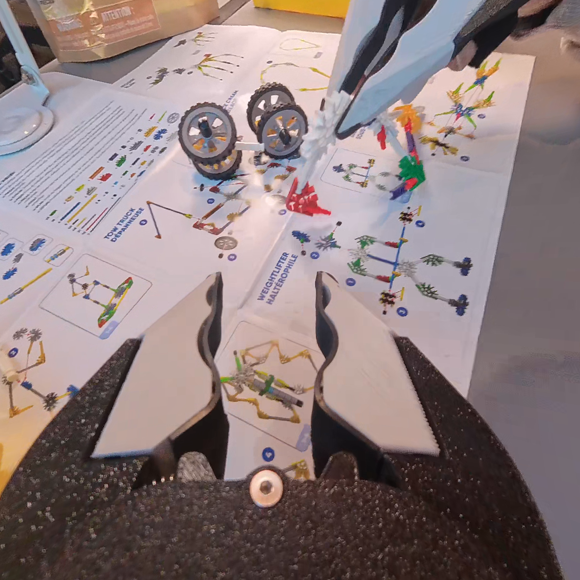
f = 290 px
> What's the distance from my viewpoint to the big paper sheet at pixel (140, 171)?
Somewhere near 27.0 cm.
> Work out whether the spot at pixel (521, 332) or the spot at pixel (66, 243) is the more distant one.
Farther: the spot at pixel (66, 243)
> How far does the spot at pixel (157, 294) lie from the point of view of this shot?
20.2 cm.
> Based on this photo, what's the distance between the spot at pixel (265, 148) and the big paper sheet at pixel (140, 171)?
approx 12.1 cm
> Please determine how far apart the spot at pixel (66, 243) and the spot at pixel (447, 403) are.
The distance is about 28.3 cm.
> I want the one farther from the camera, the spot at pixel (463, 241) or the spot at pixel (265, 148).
The farther one is the spot at pixel (265, 148).
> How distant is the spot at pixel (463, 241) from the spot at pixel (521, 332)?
They're about 7.2 cm apart.
